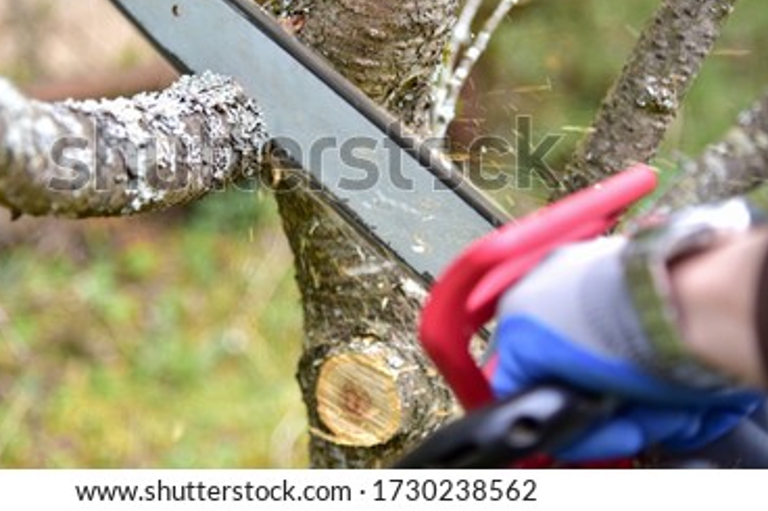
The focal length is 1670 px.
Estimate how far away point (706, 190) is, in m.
1.171
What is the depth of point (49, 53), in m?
2.760
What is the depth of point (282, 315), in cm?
247.2
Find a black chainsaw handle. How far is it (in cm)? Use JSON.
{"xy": [510, 430], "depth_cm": 88.5}
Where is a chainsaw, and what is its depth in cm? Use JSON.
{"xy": [374, 207], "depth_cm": 120.1}
